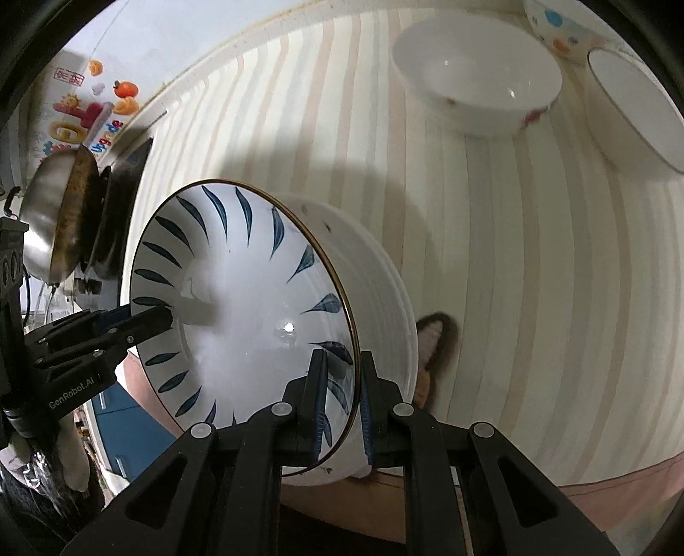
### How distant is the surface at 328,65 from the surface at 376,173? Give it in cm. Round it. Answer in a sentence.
The surface at 328,65 lies at a distance from the surface at 376,173 of about 15 centimetres.

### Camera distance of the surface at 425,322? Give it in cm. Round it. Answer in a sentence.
The camera sees the surface at 425,322 at a depth of 16 centimetres.

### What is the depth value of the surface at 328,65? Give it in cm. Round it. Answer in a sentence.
The surface at 328,65 sits 19 centimetres from the camera.

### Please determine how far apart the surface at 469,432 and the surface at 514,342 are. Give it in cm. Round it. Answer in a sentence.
The surface at 469,432 and the surface at 514,342 are 10 centimetres apart.

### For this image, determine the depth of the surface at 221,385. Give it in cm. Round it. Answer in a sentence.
Judging by eye, the surface at 221,385 is 16 centimetres from the camera.

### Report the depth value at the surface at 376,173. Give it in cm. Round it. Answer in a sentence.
In this image, the depth of the surface at 376,173 is roughly 17 centimetres.

